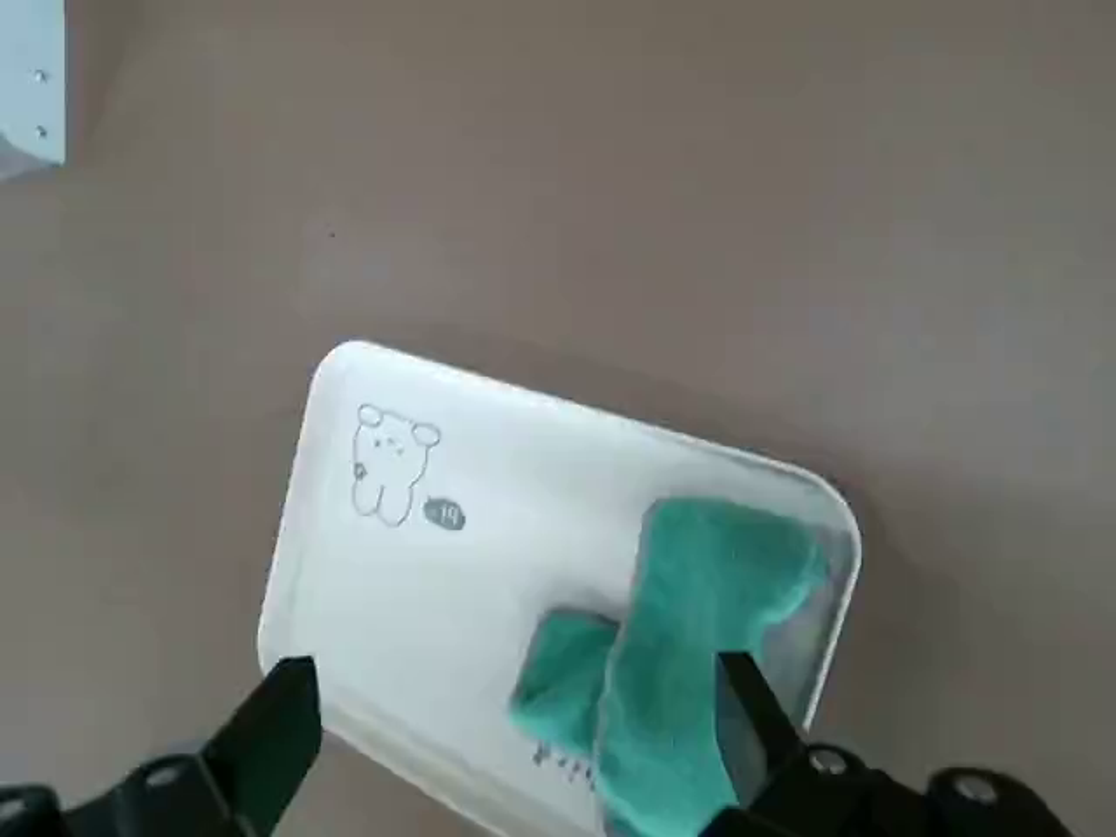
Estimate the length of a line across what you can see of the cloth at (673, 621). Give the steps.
True size ≈ 14.8 cm
Edge pixels: (603, 804), (720, 499)
Size in pixels = √((720 − 603)² + (804 − 499)²) = 327 px
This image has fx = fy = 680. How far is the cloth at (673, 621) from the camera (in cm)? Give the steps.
Distance from the camera = focal length × true size / size in pixels = 680 × 14.8 / 327 = 30.8 cm
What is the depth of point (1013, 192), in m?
0.263
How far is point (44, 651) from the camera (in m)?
0.529
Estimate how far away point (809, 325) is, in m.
0.294
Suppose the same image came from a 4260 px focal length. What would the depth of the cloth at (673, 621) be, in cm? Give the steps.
Distance from the camera = focal length × true size / size in pixels = 4260 × 14.8 / 327 = 192.8 cm
